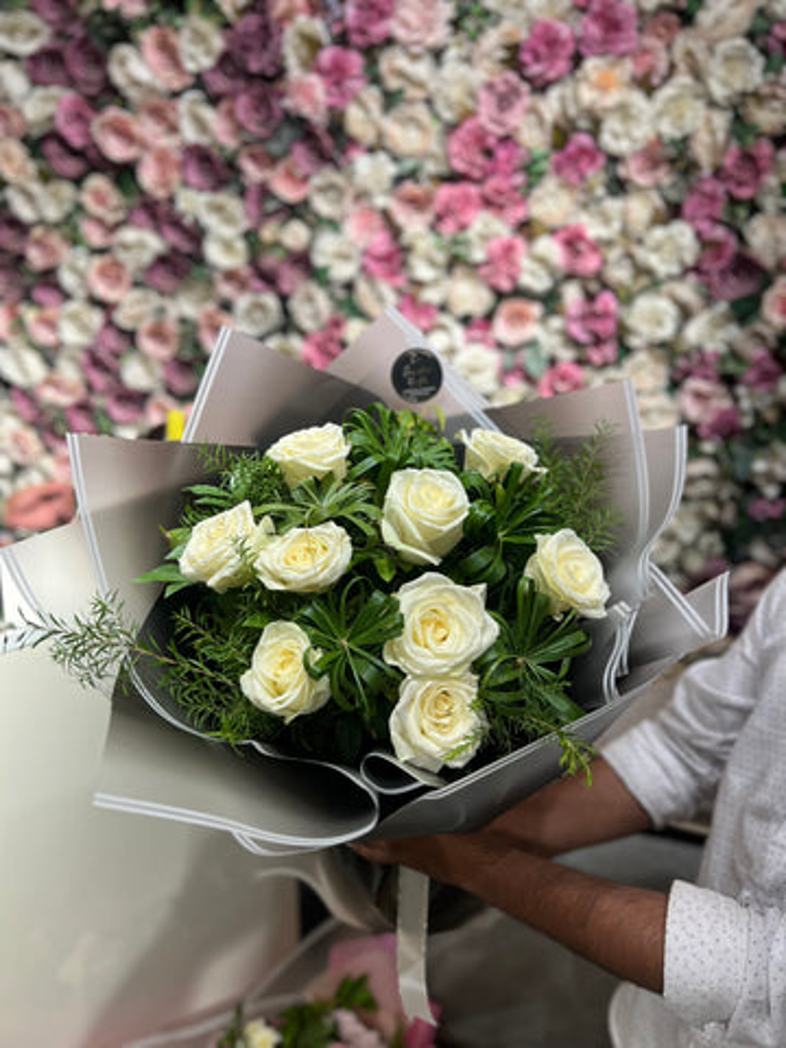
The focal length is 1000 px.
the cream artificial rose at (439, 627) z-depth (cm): 65
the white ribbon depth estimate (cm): 81
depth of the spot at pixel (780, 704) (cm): 84
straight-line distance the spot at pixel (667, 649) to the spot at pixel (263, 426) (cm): 35
